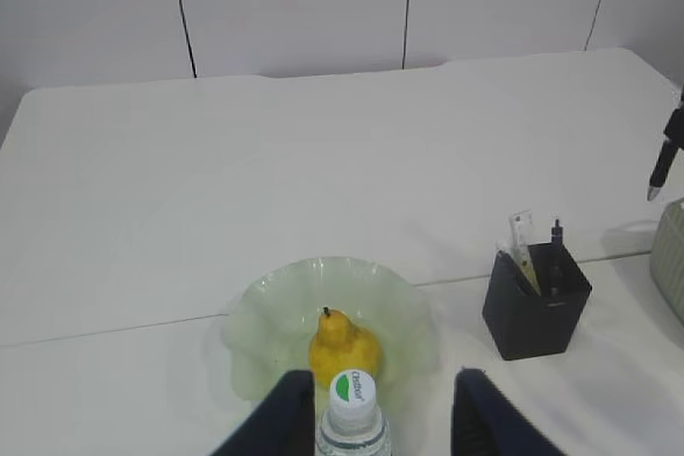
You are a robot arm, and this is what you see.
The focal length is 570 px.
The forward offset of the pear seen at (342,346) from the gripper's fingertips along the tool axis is 38.0 centimeters.
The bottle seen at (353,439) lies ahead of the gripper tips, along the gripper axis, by 22.4 centimeters.
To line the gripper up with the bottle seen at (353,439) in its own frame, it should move 1.8 centimeters to the left and 18.5 centimeters down.
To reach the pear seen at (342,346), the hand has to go left.
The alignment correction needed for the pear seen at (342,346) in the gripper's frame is 3.4 centimeters to the left and 20.0 centimeters down.
